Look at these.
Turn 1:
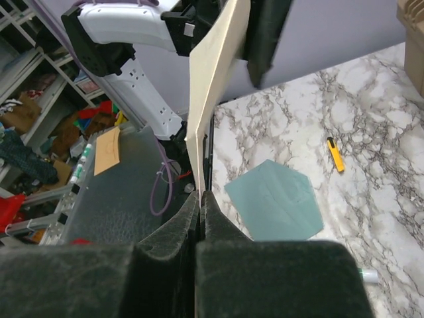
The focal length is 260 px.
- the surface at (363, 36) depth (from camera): 74 cm
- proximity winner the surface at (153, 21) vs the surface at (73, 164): the surface at (153, 21)
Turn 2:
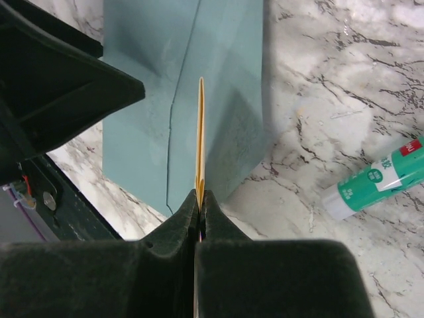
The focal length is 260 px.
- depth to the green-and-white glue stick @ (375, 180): 13 cm
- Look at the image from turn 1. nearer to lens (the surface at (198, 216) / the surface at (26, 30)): the surface at (198, 216)
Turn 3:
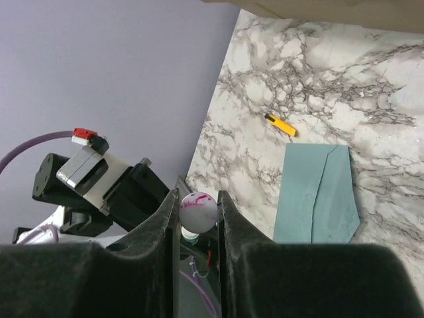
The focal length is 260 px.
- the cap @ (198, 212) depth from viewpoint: 12 cm
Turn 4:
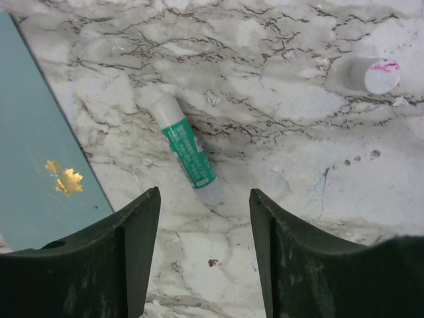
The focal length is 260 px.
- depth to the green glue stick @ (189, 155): 17 cm
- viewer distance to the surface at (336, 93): 17 cm
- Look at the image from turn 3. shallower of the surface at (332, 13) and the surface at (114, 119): the surface at (332, 13)
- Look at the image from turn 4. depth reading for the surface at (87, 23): 16 cm
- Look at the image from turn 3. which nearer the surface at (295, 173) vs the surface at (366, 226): the surface at (366, 226)
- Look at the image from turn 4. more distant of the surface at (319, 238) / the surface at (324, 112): the surface at (324, 112)
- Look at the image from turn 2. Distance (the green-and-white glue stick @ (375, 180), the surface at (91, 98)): 17 cm
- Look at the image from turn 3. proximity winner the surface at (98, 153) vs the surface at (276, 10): the surface at (98, 153)
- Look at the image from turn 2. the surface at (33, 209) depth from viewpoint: 43 cm
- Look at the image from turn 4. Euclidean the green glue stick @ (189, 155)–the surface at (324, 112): 10 cm
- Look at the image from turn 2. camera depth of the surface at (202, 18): 17 cm
